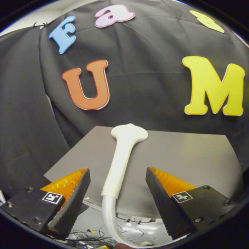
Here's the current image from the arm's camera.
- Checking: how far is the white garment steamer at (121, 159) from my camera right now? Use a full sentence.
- From the viewpoint of this photo, the white garment steamer at (121, 159) is 8.4 inches away.
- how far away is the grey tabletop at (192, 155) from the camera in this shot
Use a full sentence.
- The image puts the grey tabletop at (192, 155) at a depth of 8.5 inches.
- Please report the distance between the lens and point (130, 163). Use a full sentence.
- Point (130, 163) sits 9.1 inches from the camera.
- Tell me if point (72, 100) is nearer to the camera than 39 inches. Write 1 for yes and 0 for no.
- 1
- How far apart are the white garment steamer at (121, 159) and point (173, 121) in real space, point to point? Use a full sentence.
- The distance separating the white garment steamer at (121, 159) and point (173, 121) is roughly 15.3 inches.
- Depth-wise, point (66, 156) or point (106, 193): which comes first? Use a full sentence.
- Out of point (66, 156) and point (106, 193), closest to the camera is point (106, 193).
